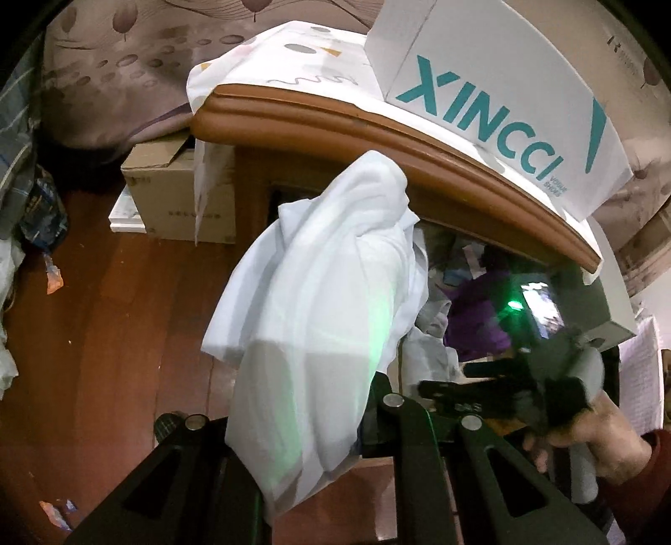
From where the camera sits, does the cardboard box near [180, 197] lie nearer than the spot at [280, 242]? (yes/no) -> no
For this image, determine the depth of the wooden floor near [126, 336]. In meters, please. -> 0.415 meters
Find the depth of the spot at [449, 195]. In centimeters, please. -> 14.8 centimeters
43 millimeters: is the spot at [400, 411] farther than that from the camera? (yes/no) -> yes
